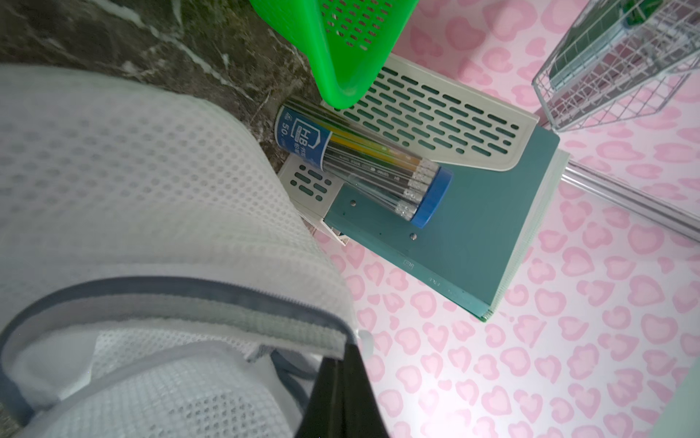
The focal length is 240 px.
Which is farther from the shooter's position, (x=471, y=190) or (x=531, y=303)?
(x=531, y=303)

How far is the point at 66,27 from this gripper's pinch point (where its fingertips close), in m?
0.19

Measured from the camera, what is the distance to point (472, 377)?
657 millimetres

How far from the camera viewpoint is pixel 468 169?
321 mm

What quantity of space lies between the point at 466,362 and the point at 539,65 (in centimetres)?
65.7

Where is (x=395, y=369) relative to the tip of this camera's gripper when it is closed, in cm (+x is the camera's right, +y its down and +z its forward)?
(15.2, 35.2, 60.1)

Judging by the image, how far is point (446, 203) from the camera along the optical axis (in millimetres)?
314

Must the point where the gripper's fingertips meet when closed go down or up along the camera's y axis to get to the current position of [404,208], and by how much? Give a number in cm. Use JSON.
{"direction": "up", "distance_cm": 6.1}

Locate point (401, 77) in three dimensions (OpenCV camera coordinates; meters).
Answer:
(0.088, -0.193, 0.359)

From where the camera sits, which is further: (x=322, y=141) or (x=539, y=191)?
(x=539, y=191)

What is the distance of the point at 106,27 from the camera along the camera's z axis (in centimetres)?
12.8

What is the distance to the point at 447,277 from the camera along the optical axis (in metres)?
0.29

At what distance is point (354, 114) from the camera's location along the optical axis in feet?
1.16

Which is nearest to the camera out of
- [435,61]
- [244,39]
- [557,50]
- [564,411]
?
[244,39]

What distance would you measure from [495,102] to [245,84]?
319 mm

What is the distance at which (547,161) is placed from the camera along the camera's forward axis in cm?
31.8

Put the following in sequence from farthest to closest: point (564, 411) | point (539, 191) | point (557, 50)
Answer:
point (564, 411)
point (539, 191)
point (557, 50)

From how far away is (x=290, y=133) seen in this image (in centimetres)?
28.4

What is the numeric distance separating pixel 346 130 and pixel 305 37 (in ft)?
0.48

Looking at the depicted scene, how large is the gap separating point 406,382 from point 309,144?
68.9 centimetres

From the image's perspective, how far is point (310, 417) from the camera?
6.0cm

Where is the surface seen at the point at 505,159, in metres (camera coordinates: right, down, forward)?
(0.213, -0.072, 0.317)

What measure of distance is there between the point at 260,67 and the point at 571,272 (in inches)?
32.04

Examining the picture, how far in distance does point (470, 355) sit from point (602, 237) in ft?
1.42

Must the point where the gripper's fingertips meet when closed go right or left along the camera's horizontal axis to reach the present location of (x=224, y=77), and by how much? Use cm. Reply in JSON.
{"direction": "left", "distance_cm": 9.7}

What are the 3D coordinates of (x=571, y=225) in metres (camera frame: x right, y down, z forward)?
(0.589, 0.017, 0.626)

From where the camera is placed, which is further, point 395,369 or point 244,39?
point 395,369
